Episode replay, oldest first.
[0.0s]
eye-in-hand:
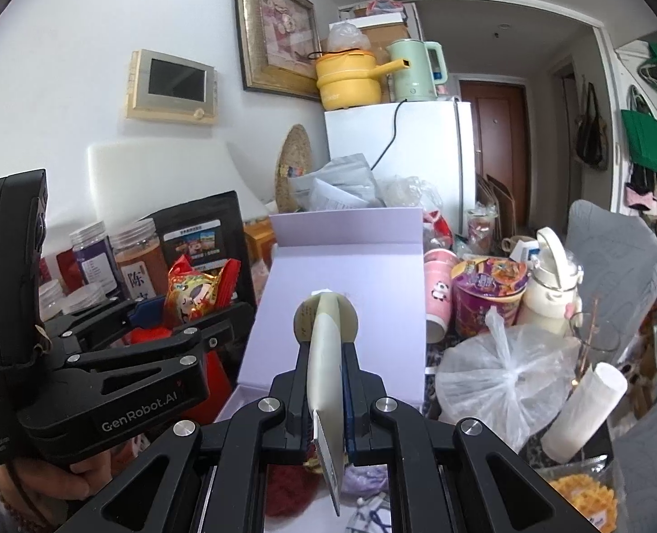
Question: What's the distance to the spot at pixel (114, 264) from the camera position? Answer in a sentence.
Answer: The distance between the lens and the spot at pixel (114, 264) is 29.3 centimeters.

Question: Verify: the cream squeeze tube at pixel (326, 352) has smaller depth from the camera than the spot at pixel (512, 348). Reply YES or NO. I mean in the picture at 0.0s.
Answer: YES

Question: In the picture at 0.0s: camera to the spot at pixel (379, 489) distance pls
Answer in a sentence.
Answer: From where the picture was taken, the spot at pixel (379, 489) is about 19.1 centimeters away.

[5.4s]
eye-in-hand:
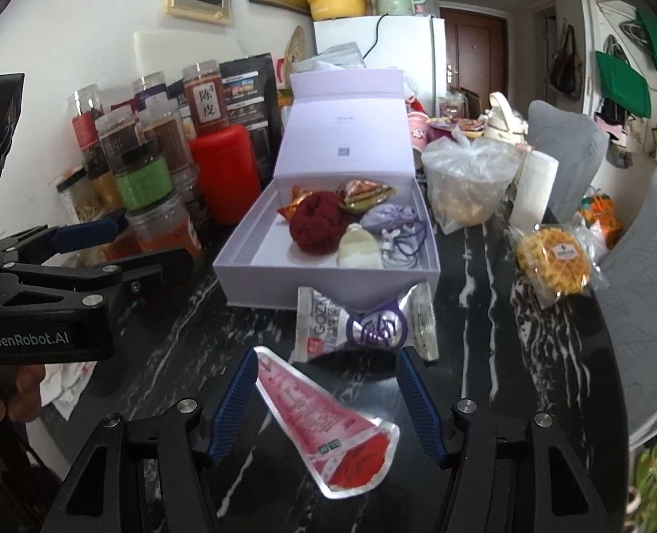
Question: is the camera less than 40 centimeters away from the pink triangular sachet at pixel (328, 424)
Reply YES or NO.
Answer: YES

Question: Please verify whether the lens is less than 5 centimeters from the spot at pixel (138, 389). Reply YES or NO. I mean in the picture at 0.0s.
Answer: NO

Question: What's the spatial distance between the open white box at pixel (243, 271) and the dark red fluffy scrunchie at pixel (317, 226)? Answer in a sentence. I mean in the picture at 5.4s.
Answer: In the real scene, the open white box at pixel (243, 271) and the dark red fluffy scrunchie at pixel (317, 226) are separated by 10.6 centimeters, point to point.

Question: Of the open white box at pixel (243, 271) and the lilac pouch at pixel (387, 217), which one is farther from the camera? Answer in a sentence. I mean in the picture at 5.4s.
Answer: Between the lilac pouch at pixel (387, 217) and the open white box at pixel (243, 271), the object deeper in the scene is the lilac pouch.

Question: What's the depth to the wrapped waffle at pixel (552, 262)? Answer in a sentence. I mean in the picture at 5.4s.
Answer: The scene depth at the wrapped waffle at pixel (552, 262) is 23.6 centimeters.

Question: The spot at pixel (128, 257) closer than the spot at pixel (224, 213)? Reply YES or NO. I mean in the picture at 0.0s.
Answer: YES

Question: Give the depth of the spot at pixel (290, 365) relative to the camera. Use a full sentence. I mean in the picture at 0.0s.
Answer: The distance between the camera and the spot at pixel (290, 365) comes out to 31.3 centimeters.

